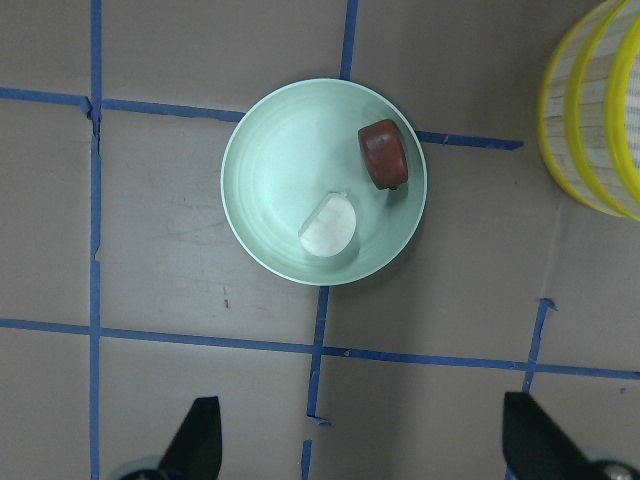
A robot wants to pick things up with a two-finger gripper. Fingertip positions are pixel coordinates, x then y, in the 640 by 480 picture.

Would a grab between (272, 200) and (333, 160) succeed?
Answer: No

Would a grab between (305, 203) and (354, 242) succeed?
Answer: Yes

